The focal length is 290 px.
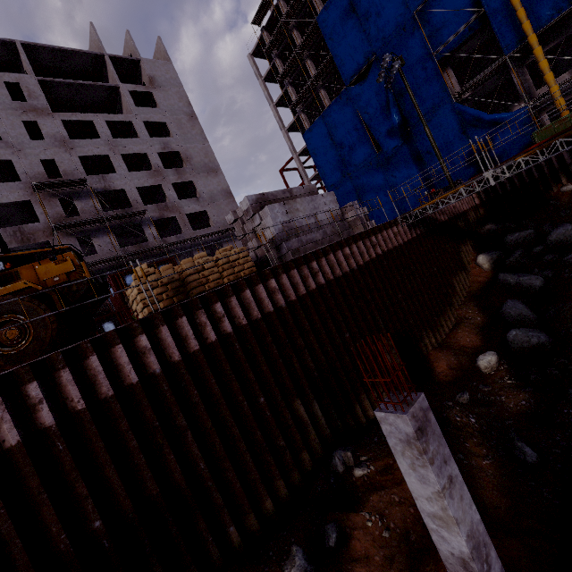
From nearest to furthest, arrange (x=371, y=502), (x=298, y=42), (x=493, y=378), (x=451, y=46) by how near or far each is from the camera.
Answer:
(x=371, y=502)
(x=493, y=378)
(x=451, y=46)
(x=298, y=42)

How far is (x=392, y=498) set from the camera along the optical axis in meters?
6.37

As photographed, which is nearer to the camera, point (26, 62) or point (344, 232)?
point (344, 232)

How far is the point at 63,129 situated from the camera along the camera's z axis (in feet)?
93.9

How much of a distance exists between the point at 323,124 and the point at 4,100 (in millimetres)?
31691

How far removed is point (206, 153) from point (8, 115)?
62.2 feet

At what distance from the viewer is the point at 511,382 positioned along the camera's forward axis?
31.9 feet

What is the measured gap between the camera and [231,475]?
6848mm

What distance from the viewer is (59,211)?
2666cm

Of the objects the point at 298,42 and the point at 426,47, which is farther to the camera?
the point at 298,42

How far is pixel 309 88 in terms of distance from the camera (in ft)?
116

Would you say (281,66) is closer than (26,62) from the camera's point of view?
No

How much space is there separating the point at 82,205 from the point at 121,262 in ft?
21.5

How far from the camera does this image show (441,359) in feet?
40.0

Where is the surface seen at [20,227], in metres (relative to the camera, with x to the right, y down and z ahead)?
(-23.00, -5.06, 24.73)

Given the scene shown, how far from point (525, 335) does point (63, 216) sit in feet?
115

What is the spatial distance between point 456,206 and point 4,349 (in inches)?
891

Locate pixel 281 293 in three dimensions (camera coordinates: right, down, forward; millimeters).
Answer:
(-156, 241, 9055)

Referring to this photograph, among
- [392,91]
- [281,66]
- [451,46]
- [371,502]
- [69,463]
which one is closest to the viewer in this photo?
[69,463]

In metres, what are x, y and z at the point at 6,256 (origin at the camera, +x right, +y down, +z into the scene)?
(-7.82, -0.81, 8.01)

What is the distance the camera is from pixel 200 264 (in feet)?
29.0

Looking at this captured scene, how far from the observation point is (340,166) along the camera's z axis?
3478 cm

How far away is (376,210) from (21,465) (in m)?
34.3
